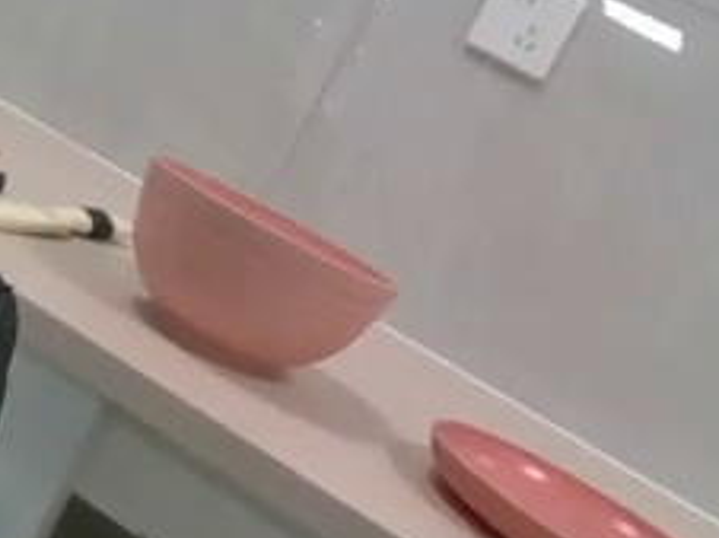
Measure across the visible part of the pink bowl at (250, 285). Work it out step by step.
Physical size ≈ 12.1 cm
Opposite edges: (136, 229), (355, 338)
Apparent size = sqrt((355 - 136)^2 + (338 - 229)^2) = 245 px
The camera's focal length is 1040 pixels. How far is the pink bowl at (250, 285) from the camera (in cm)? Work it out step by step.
Depth = focal length * physical size / apparent size = 1040 * 12.1 / 245 = 51.4 cm
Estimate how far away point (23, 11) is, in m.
1.14
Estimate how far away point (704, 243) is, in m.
0.91
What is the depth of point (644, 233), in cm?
92.1
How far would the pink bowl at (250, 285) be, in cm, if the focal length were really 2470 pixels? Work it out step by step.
Depth = focal length * physical size / apparent size = 2470 * 12.1 / 245 = 122.0 cm
